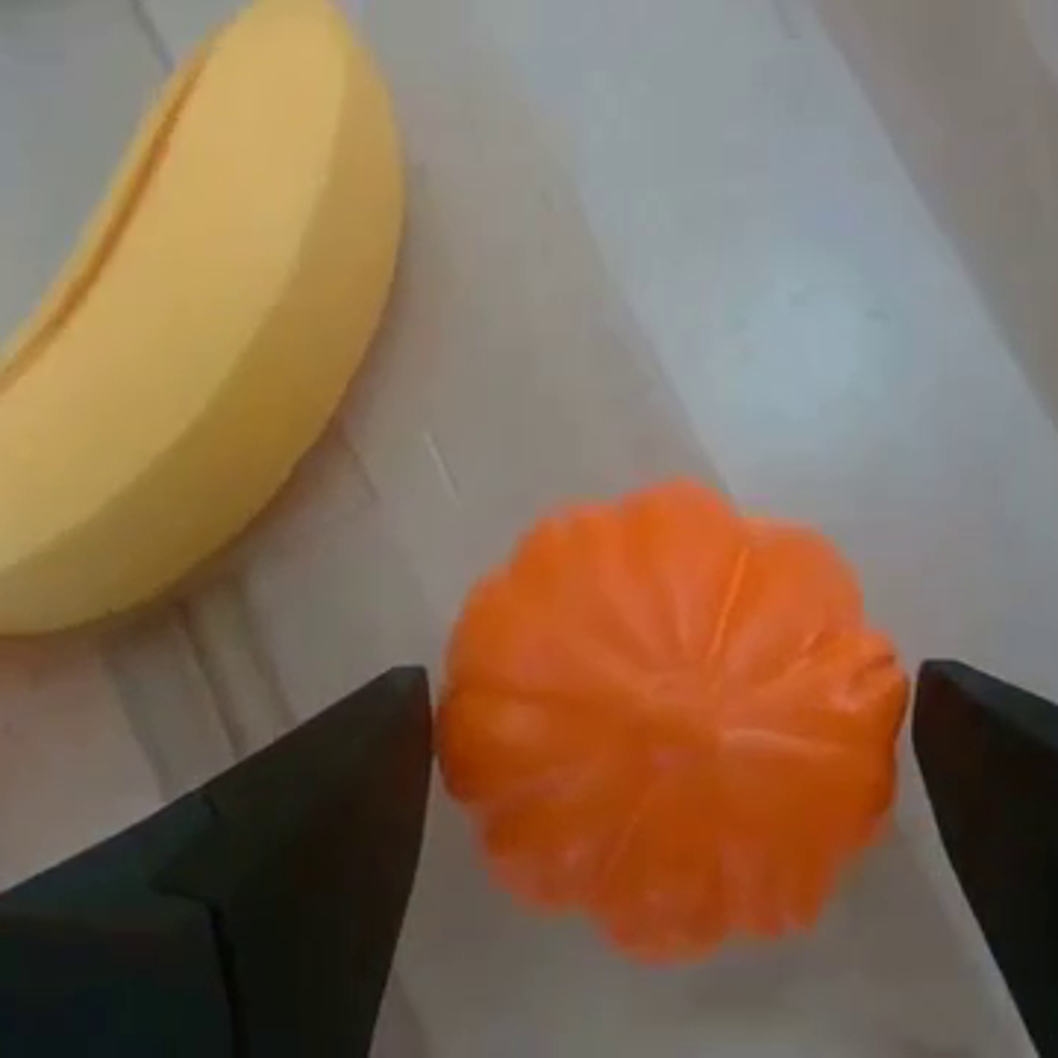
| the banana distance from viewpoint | 10.4 cm |
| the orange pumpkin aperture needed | 4.7 cm |
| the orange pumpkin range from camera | 9.4 cm |
